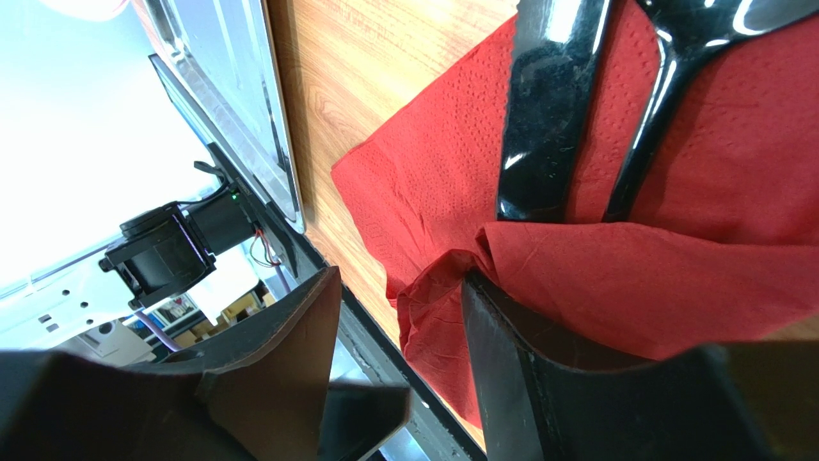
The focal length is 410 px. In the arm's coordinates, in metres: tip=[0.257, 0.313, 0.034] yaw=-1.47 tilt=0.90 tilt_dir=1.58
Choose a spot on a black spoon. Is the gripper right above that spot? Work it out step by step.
Black spoon: at (700, 26)
Where the gripper would land: (443, 249)
Offset right in the picture: about 0.051 m
Offset up in the picture: about 0.097 m
Picture right, in the arm's axes = (cos(yaw), sin(yaw)) = (cos(-1.47), sin(-1.47)) = (0.101, -0.995)
Picture up, in the arm's axes = (-sin(yaw), cos(yaw)) = (0.995, 0.101)
Move = offset right * picture right + offset up * picture up = 0.051 * (0.101, -0.995) + 0.097 * (0.995, 0.101) = (0.102, -0.041) m
Goal = tip + move = (0.257, 0.313) + (0.102, -0.041) = (0.359, 0.272) m
Length of the move = sqrt(0.102^2 + (-0.041)^2) = 0.110 m
Lined up (within 0.02 m)? 0.110 >= 0.02, so no
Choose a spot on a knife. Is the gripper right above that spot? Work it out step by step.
Knife: at (561, 24)
Where the gripper would land: (443, 249)
Offset right in the picture: about 0.030 m
Offset up in the picture: about 0.092 m
Picture right, in the arm's axes = (cos(yaw), sin(yaw)) = (cos(-1.47), sin(-1.47)) = (0.101, -0.995)
Picture up, in the arm's axes = (-sin(yaw), cos(yaw)) = (0.995, 0.101)
Move = offset right * picture right + offset up * picture up = 0.030 * (0.101, -0.995) + 0.092 * (0.995, 0.101) = (0.095, -0.021) m
Goal = tip + move = (0.257, 0.313) + (0.095, -0.021) = (0.352, 0.292) m
Length of the move = sqrt(0.095^2 + (-0.021)^2) = 0.097 m
Lined up (within 0.02 m)? 0.097 >= 0.02, so no
